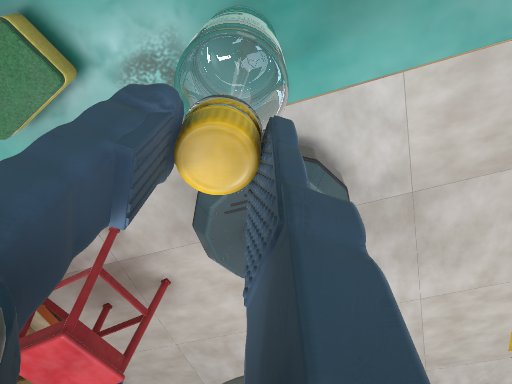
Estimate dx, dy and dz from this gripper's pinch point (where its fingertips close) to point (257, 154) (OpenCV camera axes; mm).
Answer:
(0, 4, -21)

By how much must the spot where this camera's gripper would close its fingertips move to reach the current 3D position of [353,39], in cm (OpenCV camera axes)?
(8.4, -11.5, 16.2)

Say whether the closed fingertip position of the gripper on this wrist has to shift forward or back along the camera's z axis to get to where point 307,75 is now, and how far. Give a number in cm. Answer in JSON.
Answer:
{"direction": "forward", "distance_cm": 17.9}

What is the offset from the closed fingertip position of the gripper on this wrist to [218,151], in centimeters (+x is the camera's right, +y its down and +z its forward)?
(-1.3, 0.3, -2.2)

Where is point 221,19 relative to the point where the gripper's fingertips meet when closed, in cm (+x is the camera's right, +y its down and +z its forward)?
(-2.0, -8.3, 6.2)

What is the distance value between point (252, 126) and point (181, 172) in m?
0.030

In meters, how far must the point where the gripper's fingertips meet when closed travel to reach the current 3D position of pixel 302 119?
1.023

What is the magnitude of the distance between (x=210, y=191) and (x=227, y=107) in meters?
0.031

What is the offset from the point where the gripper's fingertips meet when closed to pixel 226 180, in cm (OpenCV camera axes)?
(-1.1, 1.3, -1.5)

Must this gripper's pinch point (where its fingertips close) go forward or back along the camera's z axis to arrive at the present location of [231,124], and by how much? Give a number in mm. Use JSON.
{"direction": "back", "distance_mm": 27}

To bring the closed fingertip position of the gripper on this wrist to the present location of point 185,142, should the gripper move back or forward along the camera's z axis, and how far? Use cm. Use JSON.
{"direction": "back", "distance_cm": 2.4}

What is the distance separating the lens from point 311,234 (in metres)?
0.075

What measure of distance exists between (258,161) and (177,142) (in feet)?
0.094

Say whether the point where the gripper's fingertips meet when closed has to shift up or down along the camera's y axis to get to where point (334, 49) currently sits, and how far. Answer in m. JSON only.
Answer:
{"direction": "up", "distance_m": 0.108}

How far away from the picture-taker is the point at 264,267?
87mm

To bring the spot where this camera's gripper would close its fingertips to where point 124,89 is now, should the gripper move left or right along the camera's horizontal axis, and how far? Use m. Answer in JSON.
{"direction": "left", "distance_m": 0.043}

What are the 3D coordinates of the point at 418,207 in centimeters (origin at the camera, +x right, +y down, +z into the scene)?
(60.8, 5.8, 131.8)

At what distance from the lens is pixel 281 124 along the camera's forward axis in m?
0.128

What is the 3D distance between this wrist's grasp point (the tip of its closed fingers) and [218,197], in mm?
932

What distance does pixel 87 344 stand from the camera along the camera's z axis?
1.097m
